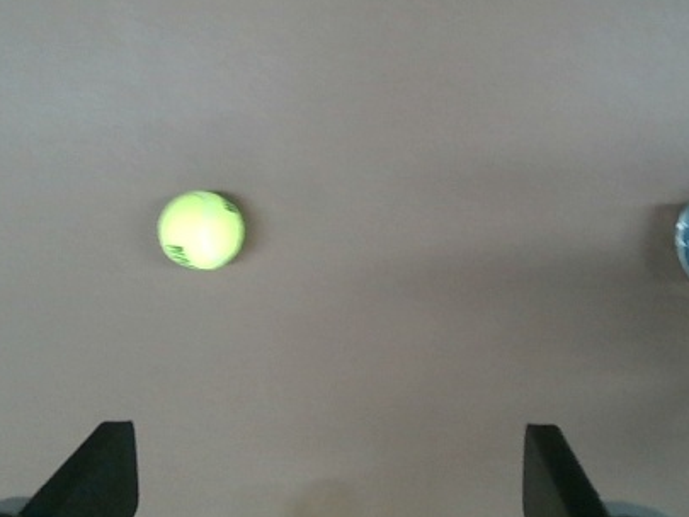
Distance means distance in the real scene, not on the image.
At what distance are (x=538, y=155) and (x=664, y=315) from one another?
0.667 ft

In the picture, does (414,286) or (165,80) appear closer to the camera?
(165,80)

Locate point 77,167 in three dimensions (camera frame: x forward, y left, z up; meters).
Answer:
(0.594, 0.239, 0.082)

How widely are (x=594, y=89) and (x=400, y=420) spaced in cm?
36.4

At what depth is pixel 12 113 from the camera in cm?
58.3

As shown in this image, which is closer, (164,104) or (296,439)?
(164,104)

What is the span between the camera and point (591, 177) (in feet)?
1.982

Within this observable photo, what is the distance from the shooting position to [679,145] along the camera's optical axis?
599 mm

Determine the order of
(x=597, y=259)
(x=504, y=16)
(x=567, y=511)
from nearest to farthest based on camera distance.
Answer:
(x=567, y=511), (x=504, y=16), (x=597, y=259)

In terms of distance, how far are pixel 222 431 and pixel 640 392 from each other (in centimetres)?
41.1

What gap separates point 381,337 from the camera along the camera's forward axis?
0.632 m

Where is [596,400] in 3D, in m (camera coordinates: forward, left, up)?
(0.650, -0.249, -0.140)

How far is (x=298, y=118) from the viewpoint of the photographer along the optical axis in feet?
1.930

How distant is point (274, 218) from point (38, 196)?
0.697 ft

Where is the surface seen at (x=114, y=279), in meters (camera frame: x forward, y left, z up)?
(0.616, 0.210, -0.019)

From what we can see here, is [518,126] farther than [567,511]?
Yes

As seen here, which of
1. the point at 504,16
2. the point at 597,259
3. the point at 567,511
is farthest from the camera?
the point at 597,259

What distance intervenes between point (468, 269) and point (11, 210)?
421 millimetres

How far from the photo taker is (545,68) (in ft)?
1.910

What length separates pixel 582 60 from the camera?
0.581 metres

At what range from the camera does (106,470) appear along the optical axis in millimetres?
142

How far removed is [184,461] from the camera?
656 mm

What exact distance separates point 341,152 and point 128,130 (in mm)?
190
